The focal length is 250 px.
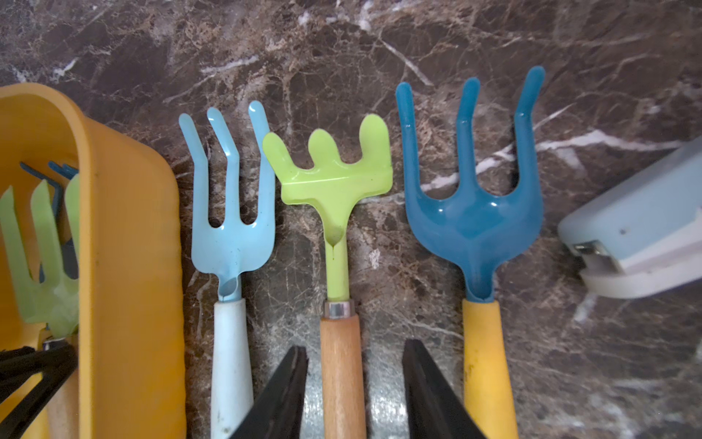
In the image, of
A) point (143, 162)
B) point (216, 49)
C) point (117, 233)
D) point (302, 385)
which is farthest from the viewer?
point (216, 49)

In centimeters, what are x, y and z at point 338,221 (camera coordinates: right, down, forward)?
(-0.5, 0.1, 15.0)

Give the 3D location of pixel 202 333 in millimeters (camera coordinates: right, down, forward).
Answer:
(-102, 74, 172)

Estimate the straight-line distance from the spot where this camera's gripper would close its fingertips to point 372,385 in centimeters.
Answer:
7.1

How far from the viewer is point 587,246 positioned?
11.9 cm

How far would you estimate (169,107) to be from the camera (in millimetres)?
189

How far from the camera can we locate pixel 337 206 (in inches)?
6.00

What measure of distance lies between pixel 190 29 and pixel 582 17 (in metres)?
0.263

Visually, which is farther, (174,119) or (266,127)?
(174,119)

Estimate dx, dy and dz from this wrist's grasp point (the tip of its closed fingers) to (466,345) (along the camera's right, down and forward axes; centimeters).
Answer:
(6.2, 1.1, 3.5)

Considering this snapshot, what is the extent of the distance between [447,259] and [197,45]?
229 millimetres

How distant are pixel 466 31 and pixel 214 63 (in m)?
0.177

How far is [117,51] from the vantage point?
0.202m

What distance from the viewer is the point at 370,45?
0.163 m

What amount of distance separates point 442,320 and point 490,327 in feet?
0.086

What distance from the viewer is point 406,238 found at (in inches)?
5.95

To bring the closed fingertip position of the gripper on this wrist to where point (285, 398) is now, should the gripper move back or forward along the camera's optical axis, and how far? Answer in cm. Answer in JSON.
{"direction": "back", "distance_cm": 2.3}

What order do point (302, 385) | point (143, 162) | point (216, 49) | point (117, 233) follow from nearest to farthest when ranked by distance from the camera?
point (302, 385) < point (117, 233) < point (143, 162) < point (216, 49)

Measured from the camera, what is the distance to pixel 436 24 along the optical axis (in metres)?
0.156

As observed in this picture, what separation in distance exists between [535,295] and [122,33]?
35.0 cm

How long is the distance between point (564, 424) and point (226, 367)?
189mm

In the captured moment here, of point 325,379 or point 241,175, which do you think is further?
point 241,175

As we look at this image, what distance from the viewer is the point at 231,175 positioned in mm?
169

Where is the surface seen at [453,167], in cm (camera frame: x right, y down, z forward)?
(6.4, -3.0, 14.9)

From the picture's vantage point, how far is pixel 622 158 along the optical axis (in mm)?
133

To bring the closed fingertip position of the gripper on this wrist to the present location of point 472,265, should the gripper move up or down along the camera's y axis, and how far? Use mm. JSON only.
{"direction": "up", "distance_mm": 28}
